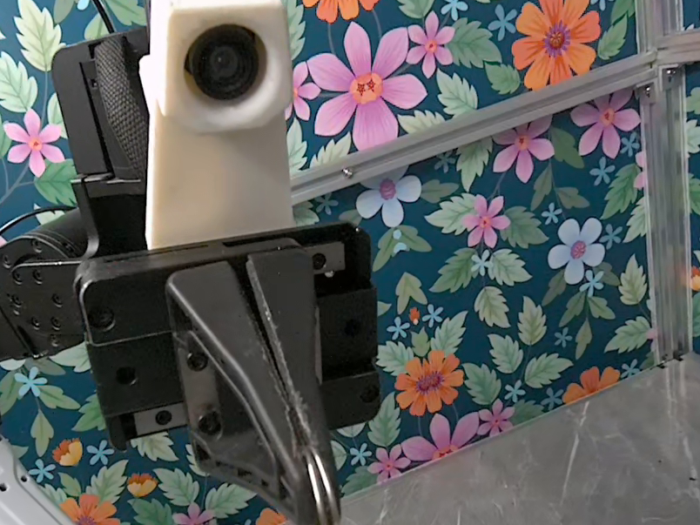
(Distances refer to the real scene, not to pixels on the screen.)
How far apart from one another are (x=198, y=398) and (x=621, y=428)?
2.354 ft

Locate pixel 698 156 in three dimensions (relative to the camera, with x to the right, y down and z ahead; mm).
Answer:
(449, -122, 825)

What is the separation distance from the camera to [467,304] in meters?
0.840

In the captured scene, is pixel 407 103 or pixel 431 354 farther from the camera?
pixel 431 354

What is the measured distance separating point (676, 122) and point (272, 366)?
32.80 inches

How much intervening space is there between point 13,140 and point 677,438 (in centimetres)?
83.1

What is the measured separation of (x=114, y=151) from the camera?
0.252m

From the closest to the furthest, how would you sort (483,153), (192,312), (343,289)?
(192,312) < (343,289) < (483,153)

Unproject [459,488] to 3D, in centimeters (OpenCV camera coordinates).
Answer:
(13.8, 27.1, 72.6)

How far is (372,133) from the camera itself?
75.4 centimetres

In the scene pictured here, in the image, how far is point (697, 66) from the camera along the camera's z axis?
2.599ft

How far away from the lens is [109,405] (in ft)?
0.621

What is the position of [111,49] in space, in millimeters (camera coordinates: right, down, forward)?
(-94, -77, 236)

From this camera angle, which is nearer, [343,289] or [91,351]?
[91,351]

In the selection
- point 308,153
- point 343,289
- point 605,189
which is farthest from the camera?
point 605,189

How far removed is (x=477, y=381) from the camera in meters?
0.870

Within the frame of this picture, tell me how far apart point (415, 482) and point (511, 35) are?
0.542m

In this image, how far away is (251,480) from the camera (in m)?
0.164

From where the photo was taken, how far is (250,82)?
16.3 cm

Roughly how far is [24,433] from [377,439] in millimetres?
477

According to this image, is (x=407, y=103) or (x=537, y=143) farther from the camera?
(x=537, y=143)

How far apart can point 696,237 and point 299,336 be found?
33.41 inches

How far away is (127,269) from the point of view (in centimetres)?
17.7
